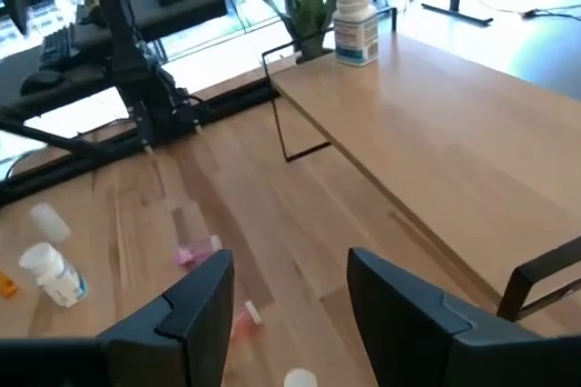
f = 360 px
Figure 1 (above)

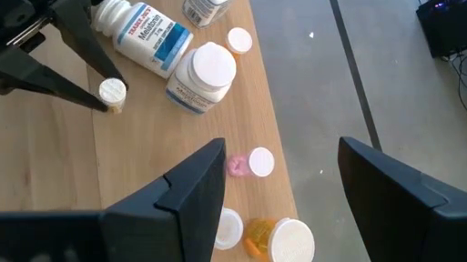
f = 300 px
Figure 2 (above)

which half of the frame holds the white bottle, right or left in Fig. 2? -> left
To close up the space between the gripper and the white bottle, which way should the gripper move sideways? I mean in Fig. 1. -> left
